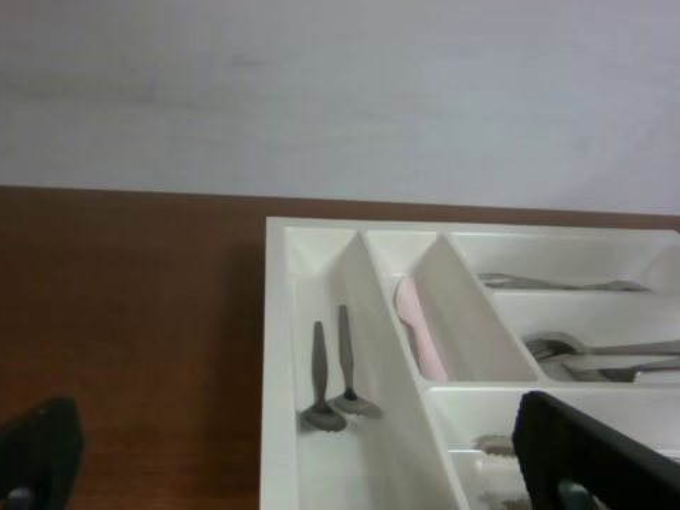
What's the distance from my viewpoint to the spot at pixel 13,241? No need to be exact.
Estimated at 45 centimeters.
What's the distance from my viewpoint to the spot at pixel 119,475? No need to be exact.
Estimated at 25 centimeters.
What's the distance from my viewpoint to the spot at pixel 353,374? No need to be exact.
Estimated at 34 centimeters.
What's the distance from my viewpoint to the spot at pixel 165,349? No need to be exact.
Estimated at 34 centimeters.
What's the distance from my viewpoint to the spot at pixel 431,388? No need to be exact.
Estimated at 27 centimeters.
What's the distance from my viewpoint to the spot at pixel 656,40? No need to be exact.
Estimated at 58 centimeters.
